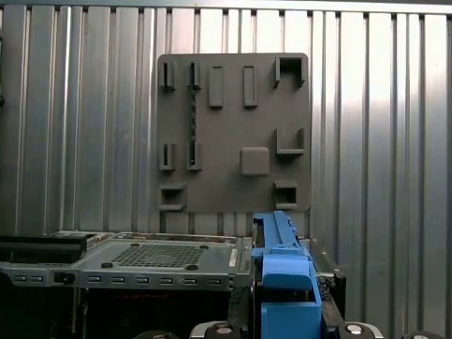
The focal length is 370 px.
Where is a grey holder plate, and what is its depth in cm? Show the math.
Location: (234, 112)
Endpoints: (232, 55), (234, 212)
Span in pixels = √((234 - 232)² + (212 - 55)²) = 157 px
Real span ≈ 21.5 cm
Distance from the camera = focal length × real span / span in pixels = 370 × 21.5 / 157 = 50.7 cm
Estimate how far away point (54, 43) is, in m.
0.519
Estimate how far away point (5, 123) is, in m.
0.512
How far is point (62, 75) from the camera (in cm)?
51.5
